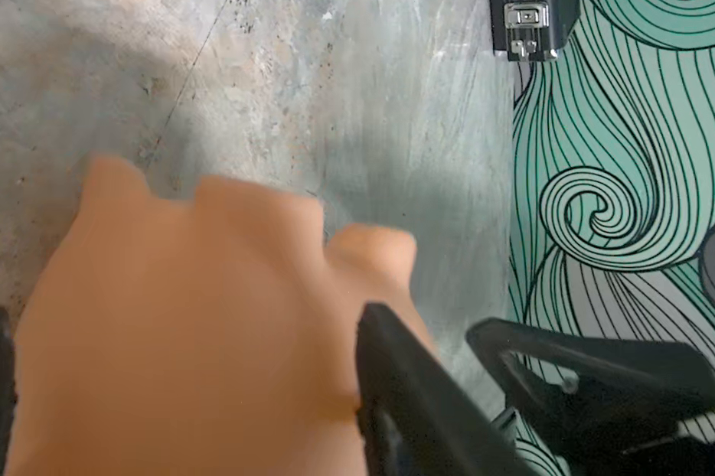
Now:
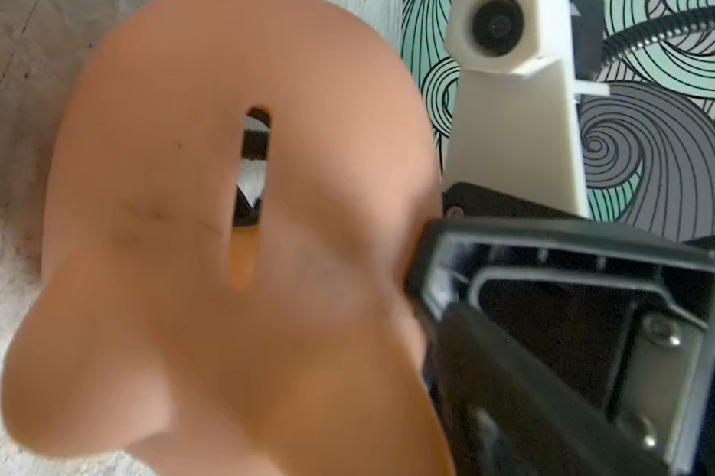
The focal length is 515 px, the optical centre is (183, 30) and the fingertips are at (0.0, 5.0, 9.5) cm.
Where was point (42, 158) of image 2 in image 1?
[199, 161]
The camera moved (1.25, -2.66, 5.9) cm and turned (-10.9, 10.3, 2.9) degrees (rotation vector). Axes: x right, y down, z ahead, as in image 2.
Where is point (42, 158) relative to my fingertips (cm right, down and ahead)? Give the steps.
In image 1: (199, 161)
Lens distortion: small
Corrected for the turn = (199, 161) rotated by (10.9, -10.3, -2.9) degrees = (111, 62)
Disparity in y = 62 - 158 = -96 px
Pixels from centre = 62 - 30 = 32 px
Depth = (focal length × move down - pixels from centre × move ahead) / disparity = (515 × (-2.66) - 32 × 5.9) / (-96) = (-1369.9 - 188.8) / (-96) = -1558.7 / (-96) = 16.2 cm
Right of the camera ≈ -4.4 cm
Down from the camera ≈ 3.8 cm
Offset = (right, down, depth) - fingertips = (-4.4, 3.8, 16.2) - (0.0, 5.0, 9.5) = (-4.4, -1.2, 6.7) cm
Is that point where the fingertips would close? no
